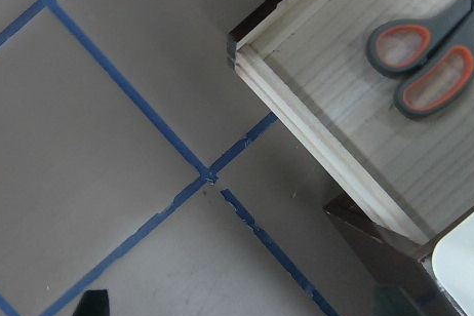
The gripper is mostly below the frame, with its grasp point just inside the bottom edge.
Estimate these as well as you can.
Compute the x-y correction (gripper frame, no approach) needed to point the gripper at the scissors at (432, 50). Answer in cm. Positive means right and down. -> [+16.7, -10.0]
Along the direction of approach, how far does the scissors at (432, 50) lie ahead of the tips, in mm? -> 219
